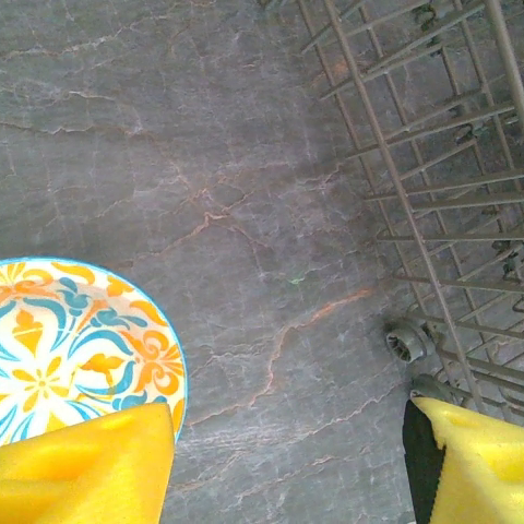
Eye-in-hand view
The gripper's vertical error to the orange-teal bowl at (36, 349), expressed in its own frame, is 5.8 cm down.
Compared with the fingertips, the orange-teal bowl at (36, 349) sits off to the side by 12.4 cm to the left.
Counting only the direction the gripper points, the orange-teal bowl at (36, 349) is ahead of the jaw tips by 9.9 cm.
